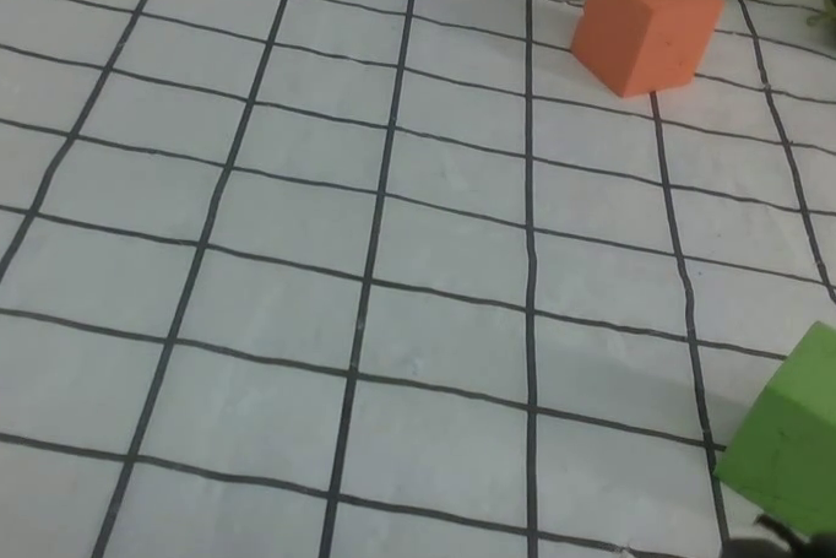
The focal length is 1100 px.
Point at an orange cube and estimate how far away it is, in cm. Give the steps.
Location: (649, 19)
Edges: (585, 1), (702, 52)
Apparent size = √((702 − 585)² + (52 − 1)²) = 128 px
Actual size ≈ 4.6 cm
Depth = focal length × actual size ÷ apparent size = 1100 × 4.6 ÷ 128 = 39.5 cm
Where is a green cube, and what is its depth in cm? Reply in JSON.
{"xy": [823, 445], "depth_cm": 25.6}
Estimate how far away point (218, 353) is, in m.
0.280
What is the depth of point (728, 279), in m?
0.339
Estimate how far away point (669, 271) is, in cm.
33.6
